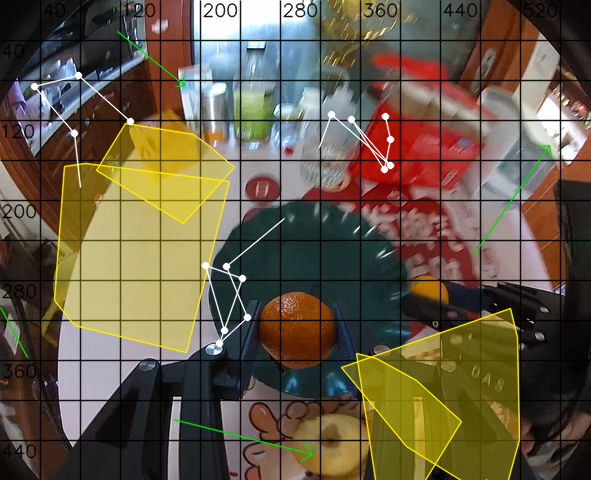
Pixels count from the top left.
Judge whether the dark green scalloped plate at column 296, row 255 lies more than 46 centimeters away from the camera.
no

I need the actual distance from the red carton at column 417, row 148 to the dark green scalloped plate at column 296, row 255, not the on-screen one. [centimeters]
The vector from the red carton at column 417, row 148 to the dark green scalloped plate at column 296, row 255 has a length of 26.6 centimeters.

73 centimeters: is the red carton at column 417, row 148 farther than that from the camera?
no

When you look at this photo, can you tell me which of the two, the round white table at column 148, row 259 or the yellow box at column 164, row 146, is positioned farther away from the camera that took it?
Between the yellow box at column 164, row 146 and the round white table at column 148, row 259, the one that lies farther from the camera is the yellow box.

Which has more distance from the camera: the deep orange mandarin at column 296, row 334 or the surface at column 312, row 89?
Given the surface at column 312, row 89 and the deep orange mandarin at column 296, row 334, the farther one from the lens is the surface at column 312, row 89.

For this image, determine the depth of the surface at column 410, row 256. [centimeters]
The range from the camera to the surface at column 410, row 256 is 31.9 centimeters.

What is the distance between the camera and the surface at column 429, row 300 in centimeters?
The surface at column 429, row 300 appears at a camera distance of 13.6 centimeters.

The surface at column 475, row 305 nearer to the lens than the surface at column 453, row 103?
yes

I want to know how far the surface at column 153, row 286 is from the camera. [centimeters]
From the lens, the surface at column 153, row 286 is about 24.5 centimeters away.

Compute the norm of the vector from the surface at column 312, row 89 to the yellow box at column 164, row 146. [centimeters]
The surface at column 312, row 89 and the yellow box at column 164, row 146 sit about 31.0 centimeters from each other.

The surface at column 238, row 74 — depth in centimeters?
The range from the camera to the surface at column 238, row 74 is 28.0 centimeters.

